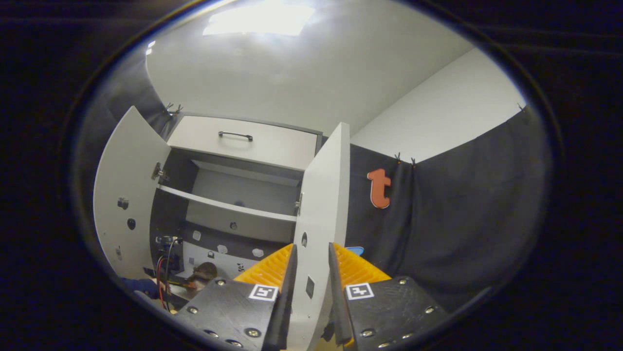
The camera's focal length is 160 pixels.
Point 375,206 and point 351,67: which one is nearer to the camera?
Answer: Point 375,206.
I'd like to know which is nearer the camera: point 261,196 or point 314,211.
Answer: Point 314,211.
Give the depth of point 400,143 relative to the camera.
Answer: 1401 mm.
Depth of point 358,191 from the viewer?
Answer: 827 mm.
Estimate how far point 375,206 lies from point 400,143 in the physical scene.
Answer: 1000 mm.
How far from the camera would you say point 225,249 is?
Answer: 542 mm.
